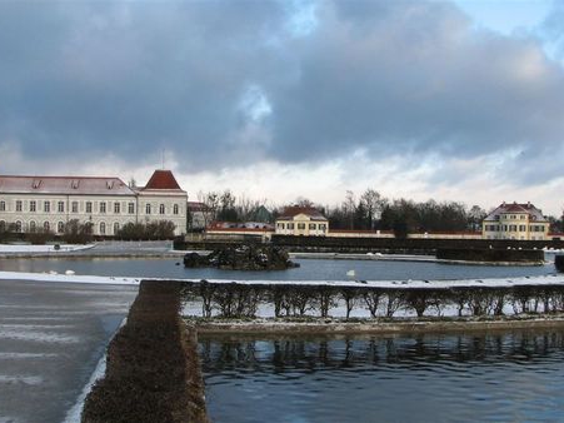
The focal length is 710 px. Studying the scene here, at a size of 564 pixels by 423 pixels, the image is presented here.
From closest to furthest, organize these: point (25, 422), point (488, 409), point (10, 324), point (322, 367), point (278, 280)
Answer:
1. point (25, 422)
2. point (488, 409)
3. point (322, 367)
4. point (10, 324)
5. point (278, 280)

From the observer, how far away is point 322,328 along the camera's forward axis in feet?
50.1

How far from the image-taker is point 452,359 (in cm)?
1264

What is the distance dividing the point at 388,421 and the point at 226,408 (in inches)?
80.4

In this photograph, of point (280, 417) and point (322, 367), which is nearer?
point (280, 417)

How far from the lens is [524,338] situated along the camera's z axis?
15.3 metres

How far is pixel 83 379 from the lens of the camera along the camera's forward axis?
960 centimetres

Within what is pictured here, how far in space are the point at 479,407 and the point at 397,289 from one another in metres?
7.45

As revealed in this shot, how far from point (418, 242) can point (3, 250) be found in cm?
3844

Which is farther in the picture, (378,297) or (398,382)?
(378,297)

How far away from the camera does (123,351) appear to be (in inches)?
318

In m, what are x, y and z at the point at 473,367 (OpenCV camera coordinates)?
(3.24, 2.64, 12.00)

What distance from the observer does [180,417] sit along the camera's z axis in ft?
17.9

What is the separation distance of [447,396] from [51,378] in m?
5.46

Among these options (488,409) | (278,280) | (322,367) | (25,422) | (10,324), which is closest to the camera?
(25,422)

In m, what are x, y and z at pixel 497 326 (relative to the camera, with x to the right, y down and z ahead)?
(4.98, 2.65, 16.40)

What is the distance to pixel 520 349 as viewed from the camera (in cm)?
1388

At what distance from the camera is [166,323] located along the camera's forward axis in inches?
408

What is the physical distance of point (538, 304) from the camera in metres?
18.9

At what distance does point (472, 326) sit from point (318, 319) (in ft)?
11.8

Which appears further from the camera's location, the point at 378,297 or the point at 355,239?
the point at 355,239

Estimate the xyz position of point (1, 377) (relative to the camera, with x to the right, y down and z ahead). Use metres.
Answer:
(-3.81, 2.25, 9.61)

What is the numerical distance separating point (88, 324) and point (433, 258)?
40.8m
